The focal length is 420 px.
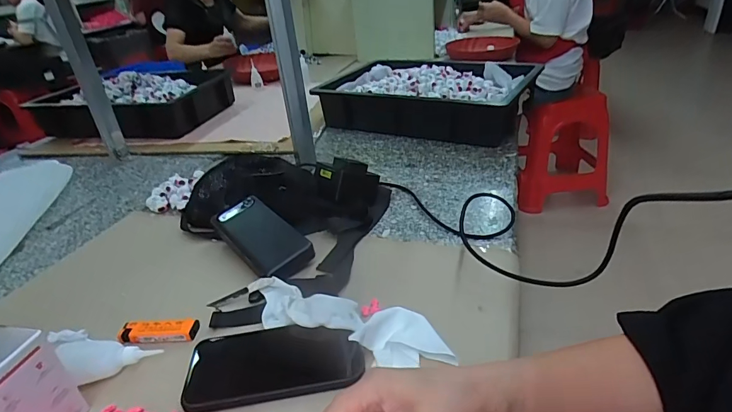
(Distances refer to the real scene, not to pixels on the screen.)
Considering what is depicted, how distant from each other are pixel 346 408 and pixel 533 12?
66.85 inches

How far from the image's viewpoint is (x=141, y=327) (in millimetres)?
454

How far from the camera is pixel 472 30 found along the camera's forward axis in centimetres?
195.0

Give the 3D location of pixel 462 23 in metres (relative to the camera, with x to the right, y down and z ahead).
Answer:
(0.436, -0.828, 1.920)

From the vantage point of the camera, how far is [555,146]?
2186mm

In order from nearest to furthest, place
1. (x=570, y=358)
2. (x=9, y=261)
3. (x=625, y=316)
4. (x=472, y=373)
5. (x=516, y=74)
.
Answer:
(x=472, y=373), (x=570, y=358), (x=625, y=316), (x=9, y=261), (x=516, y=74)

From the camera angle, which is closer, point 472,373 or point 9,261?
point 472,373

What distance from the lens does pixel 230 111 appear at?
3.940 feet

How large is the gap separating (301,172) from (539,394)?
0.431 meters

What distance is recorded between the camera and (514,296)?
450mm

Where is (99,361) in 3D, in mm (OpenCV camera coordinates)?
(-261, 153, 415)

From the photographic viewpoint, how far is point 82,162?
0.974 meters

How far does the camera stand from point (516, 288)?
448 millimetres

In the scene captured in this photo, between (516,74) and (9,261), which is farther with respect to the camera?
(516,74)

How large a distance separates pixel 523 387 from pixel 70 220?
751 millimetres

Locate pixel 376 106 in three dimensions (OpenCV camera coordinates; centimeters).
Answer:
(2.2, -21.6, 91.5)

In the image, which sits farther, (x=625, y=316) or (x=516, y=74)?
(x=516, y=74)

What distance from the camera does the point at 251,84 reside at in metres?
1.422

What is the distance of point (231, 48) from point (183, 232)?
1.447 metres

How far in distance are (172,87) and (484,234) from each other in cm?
95.1

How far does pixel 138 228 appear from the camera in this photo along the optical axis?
67.0 cm

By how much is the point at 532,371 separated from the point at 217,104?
111.1 cm

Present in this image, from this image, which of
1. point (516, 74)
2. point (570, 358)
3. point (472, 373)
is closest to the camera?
point (472, 373)
